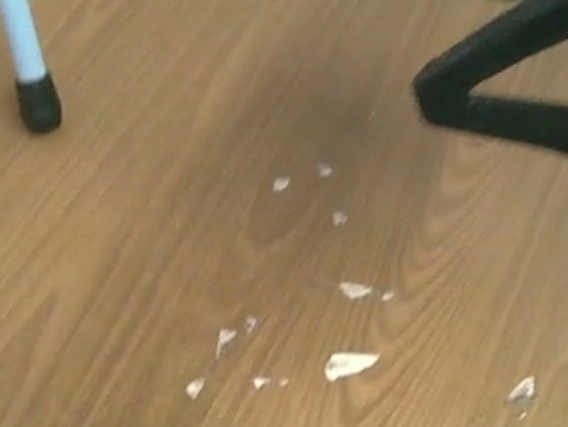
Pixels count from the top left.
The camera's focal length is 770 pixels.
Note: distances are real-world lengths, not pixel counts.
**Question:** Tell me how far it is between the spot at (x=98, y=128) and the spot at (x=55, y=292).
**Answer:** Best guess: 8.9 cm.

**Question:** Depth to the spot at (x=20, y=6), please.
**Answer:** Somewhere near 33.0 cm.

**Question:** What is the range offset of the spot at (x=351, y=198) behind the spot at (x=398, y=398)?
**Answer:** That's about 4.9 cm.

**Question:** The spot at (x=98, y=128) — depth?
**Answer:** Its depth is about 36.7 cm.

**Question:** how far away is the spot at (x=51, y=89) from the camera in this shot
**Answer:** The depth is 35.1 cm.

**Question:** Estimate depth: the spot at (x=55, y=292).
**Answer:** 31.8 cm.

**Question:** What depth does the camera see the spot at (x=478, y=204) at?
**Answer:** It's roughly 36.1 cm from the lens.

